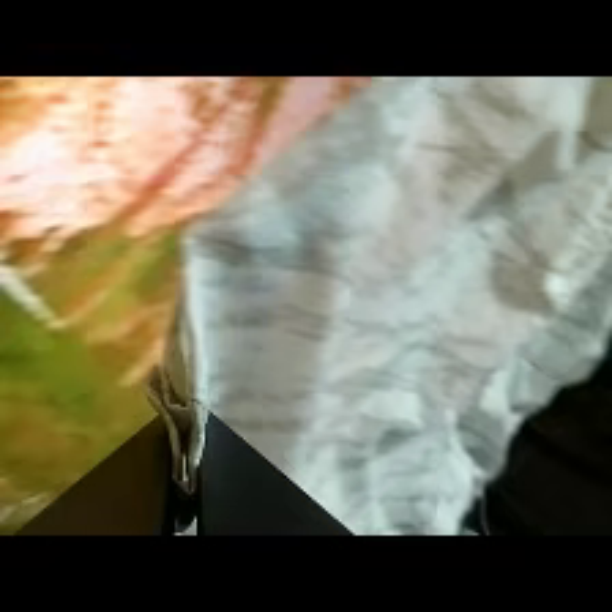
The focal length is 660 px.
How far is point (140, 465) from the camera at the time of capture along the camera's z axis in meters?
0.12

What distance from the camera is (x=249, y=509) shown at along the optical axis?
0.11 m

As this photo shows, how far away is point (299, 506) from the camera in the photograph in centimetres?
10.9

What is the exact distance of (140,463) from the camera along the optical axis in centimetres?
12.5

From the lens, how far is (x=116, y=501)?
4.27 inches

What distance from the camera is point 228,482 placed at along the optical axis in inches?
4.64

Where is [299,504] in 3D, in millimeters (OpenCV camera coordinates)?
(3, 31, 110)

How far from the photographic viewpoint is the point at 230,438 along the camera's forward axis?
0.471 ft

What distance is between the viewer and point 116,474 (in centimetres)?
12.0

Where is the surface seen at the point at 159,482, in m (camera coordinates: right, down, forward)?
(-0.022, 0.030, 0.120)

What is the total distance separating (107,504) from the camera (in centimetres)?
10.7
